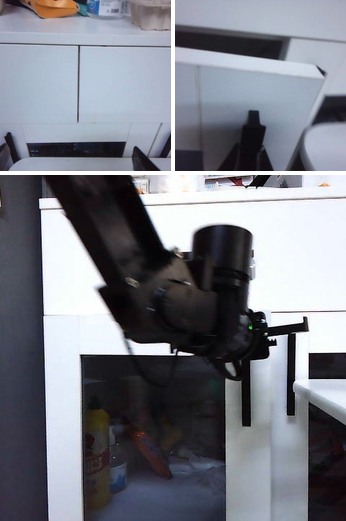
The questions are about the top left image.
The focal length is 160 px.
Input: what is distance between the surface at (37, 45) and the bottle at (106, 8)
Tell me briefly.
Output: Taking depth into account, the surface at (37, 45) and the bottle at (106, 8) are 16.3 cm apart.
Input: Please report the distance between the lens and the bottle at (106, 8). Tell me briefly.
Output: The bottle at (106, 8) appears at a camera distance of 32.6 cm.
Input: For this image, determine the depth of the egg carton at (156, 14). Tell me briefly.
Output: From where the picture was taken, the egg carton at (156, 14) is about 26.8 cm away.
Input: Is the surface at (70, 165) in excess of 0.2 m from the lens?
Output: Yes
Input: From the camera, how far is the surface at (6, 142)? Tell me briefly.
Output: From the lens, the surface at (6, 142) is about 38.4 cm away.
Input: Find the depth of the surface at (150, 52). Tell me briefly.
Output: The distance from the camera to the surface at (150, 52) is 27.9 cm.
